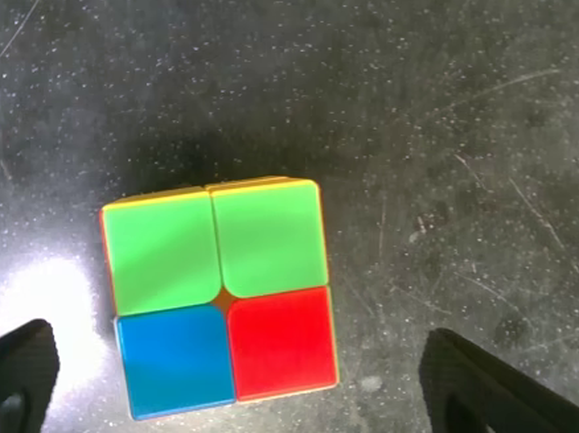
How far does the cube located at (214, 293) sit to either side of the jaws?
Answer:
0.6 centimetres to the left
Find how much the cube located at (214, 293) is above or below the end effector axis, per the wrist camera.
Answer:
0.8 centimetres up
distance from camera to the cube located at (214, 293)?
Answer:
About 10.0 centimetres
